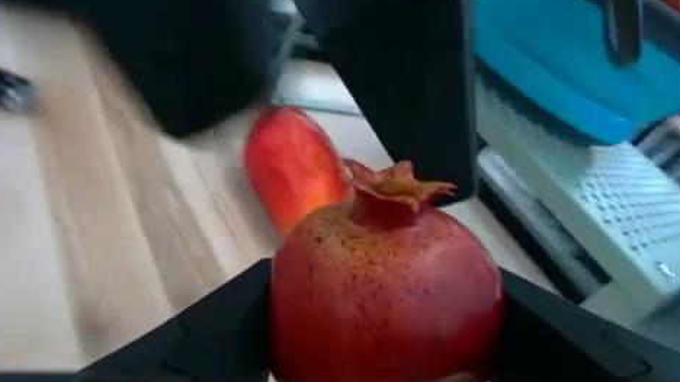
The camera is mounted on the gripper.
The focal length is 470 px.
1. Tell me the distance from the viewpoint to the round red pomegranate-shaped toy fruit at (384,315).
3.0 in
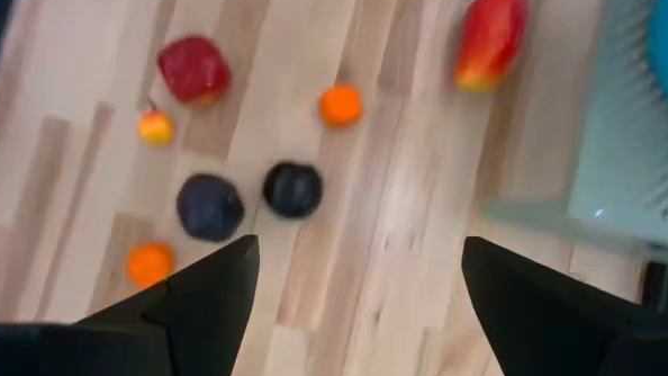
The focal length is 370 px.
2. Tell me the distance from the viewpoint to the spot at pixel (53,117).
13.5 in
